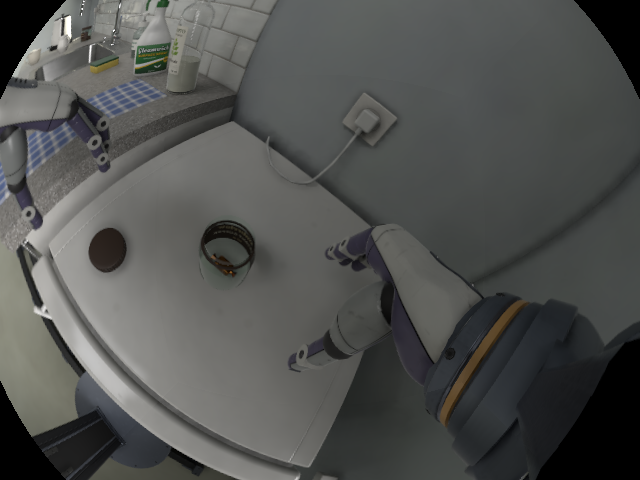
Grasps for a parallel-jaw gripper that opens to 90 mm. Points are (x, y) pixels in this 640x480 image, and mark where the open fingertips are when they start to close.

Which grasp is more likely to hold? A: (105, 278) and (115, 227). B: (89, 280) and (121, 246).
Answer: A

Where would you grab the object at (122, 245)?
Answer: [[90, 271], [127, 232]]

